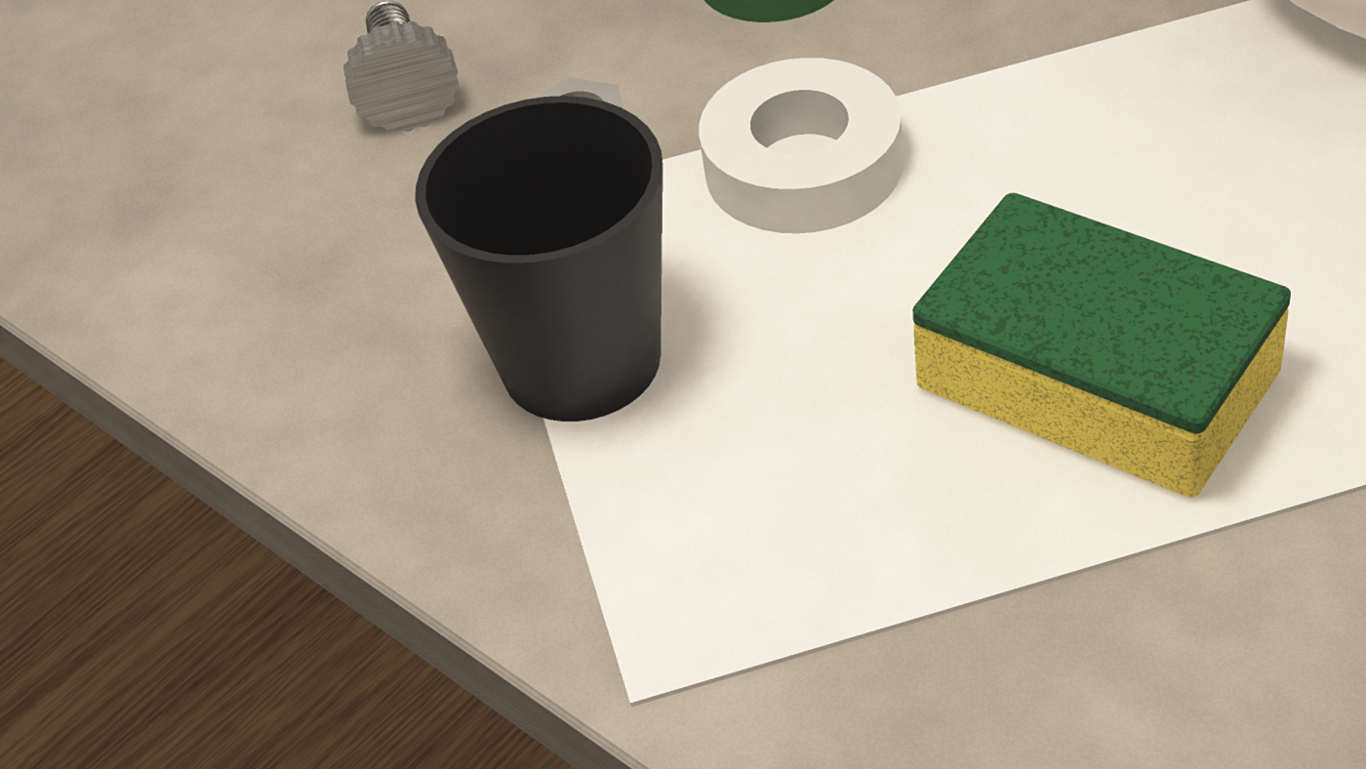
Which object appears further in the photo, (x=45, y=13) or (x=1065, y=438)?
(x=45, y=13)

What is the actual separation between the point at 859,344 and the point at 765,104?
0.100 meters

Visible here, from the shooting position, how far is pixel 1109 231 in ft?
1.919

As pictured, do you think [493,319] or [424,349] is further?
[424,349]

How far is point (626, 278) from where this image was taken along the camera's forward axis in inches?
22.22

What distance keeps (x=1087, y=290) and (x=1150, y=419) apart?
4.6 centimetres

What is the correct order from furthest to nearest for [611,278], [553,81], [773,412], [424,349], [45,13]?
[45,13], [553,81], [424,349], [773,412], [611,278]

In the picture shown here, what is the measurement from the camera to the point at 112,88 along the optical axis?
2.464ft

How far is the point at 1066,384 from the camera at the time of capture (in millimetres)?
556

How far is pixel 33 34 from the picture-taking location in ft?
2.562

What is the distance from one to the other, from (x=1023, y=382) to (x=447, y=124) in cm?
24.7

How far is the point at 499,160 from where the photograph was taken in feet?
1.957

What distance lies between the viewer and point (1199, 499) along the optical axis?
1.828 ft

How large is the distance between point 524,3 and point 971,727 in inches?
13.98

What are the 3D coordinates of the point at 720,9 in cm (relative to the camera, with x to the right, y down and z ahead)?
(1.4, -13.5, 73.5)

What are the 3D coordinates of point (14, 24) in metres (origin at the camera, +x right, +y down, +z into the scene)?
(-0.259, -0.139, 0.787)

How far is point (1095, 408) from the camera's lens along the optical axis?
55.4 cm
